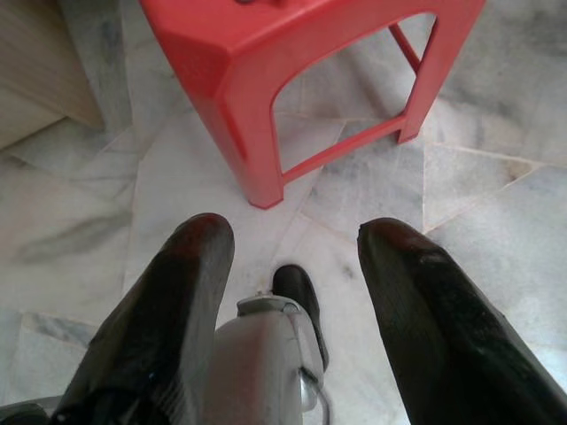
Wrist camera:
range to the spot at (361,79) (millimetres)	673
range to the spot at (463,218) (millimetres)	634
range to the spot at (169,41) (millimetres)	236
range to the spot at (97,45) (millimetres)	764
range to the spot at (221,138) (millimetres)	359
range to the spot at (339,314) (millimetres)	634
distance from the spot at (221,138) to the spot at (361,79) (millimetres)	414
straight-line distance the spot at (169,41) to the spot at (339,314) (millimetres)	529
